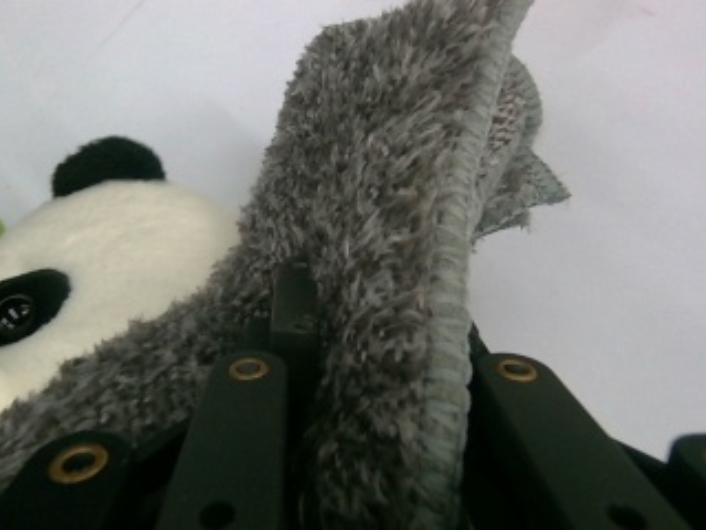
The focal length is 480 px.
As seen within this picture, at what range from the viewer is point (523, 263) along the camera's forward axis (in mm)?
200

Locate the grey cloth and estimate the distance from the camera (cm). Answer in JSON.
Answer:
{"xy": [378, 274], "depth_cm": 7.5}

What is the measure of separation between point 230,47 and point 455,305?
0.674 ft

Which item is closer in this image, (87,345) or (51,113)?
(87,345)

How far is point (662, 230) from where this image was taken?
0.657 ft

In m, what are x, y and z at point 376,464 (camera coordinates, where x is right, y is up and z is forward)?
(0.003, -0.028, 0.067)

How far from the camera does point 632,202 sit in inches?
8.00

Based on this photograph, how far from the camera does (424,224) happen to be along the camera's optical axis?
7.3 cm

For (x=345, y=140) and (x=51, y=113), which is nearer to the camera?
(x=345, y=140)

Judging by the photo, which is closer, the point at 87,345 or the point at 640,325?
the point at 87,345

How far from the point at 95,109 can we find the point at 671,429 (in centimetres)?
28.0

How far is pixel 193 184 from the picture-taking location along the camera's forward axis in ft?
0.697

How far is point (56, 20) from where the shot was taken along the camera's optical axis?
23.3 centimetres

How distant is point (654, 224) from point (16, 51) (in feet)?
1.011

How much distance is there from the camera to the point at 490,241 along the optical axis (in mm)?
202

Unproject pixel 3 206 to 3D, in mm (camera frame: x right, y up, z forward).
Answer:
(-166, 28, 213)

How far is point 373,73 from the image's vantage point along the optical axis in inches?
3.55

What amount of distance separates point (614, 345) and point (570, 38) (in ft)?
0.439
